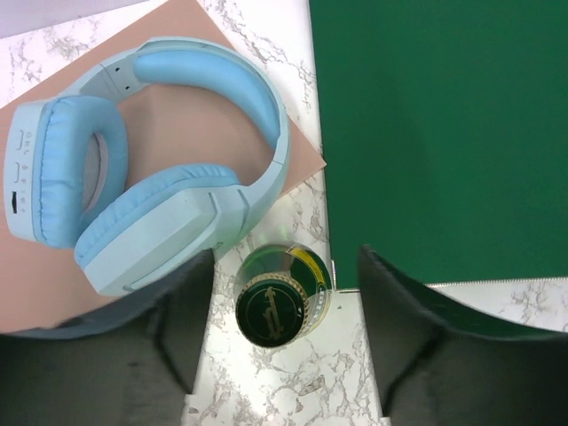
Q: Determine the 3D coordinates of the green binder in the camera frame, defined as x right, y down, z forward, and express them in inches.
A: (5.2, -4.0, 11.6)
Q: What translation vector, in inches, points from the camera to the gold-capped bottle? Axes: x right, y down, z forward.
A: (-0.1, 1.0, 5.1)
